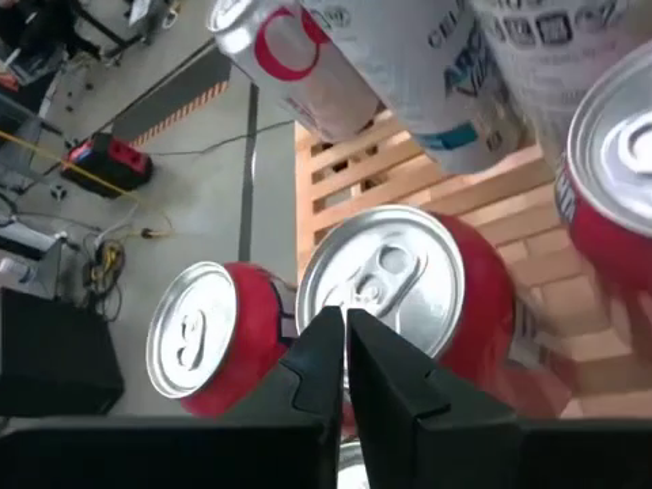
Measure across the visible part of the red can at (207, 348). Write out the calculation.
True size ≈ 5.8 cm
Opposite edges: (176, 397), (261, 267)
Size in pixels = √((261 − 176)² + (397 − 267)²) = 155 px
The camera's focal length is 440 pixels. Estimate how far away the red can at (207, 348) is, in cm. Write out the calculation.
Depth = focal length × true size ÷ size in pixels = 440 × 5.8 ÷ 155 = 16.5 cm
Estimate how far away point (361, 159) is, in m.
0.322
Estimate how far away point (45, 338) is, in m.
2.000
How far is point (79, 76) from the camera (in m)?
4.275
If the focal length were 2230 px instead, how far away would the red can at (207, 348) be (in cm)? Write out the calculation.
Depth = focal length × true size ÷ size in pixels = 2230 × 5.8 ÷ 155 = 83.4 cm
